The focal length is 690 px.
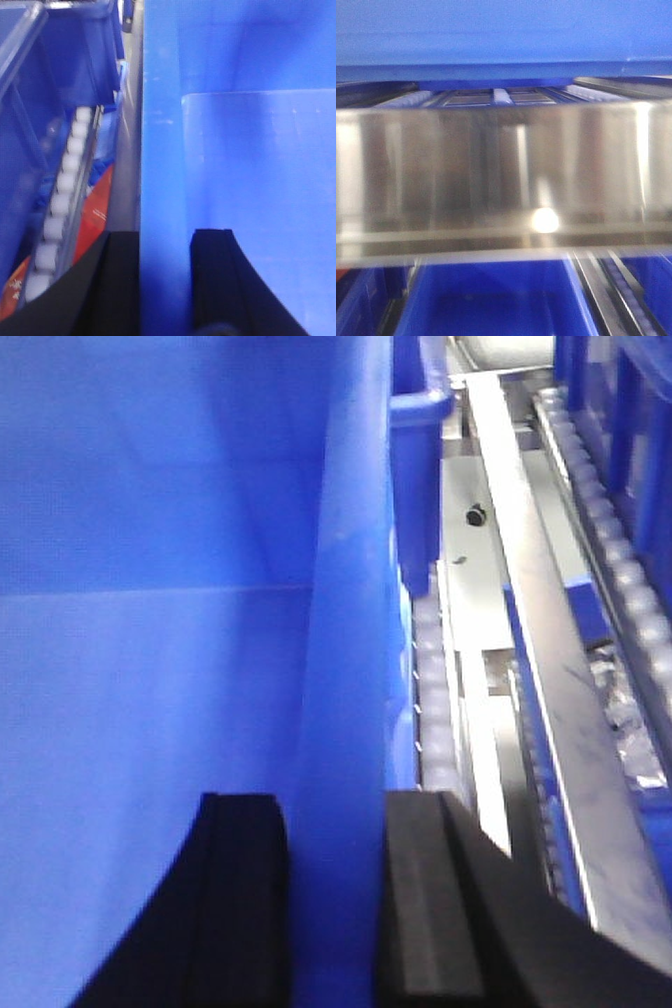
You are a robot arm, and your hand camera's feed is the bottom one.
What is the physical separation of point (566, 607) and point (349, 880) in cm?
45.3

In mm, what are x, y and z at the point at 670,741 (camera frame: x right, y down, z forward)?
(214, 44, 456)

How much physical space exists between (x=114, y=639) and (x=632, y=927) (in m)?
0.288

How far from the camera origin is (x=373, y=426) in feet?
0.644

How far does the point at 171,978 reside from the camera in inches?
2.78

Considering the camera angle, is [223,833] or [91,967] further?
[91,967]

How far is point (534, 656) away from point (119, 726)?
0.955 feet

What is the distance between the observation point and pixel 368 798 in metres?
0.107

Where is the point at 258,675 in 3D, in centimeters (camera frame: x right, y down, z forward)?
(-3.9, 0.2, 34.6)

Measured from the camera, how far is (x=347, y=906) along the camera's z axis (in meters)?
0.095

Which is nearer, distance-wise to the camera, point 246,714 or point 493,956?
point 493,956

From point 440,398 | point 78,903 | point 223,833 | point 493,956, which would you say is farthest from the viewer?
point 440,398

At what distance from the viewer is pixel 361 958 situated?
0.092 meters

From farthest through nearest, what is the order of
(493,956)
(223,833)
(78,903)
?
(78,903) → (223,833) → (493,956)

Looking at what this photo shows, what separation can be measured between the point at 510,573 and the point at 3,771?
398mm

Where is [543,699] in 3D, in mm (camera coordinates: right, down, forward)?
(132, 17, 451)

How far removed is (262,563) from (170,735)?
95 mm

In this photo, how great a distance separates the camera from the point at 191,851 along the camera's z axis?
0.094 metres

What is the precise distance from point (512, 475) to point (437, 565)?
198 mm

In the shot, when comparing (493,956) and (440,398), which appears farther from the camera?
(440,398)

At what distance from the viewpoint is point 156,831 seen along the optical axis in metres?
0.286

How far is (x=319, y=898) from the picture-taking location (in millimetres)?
96

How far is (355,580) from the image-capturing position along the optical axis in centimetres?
15.2
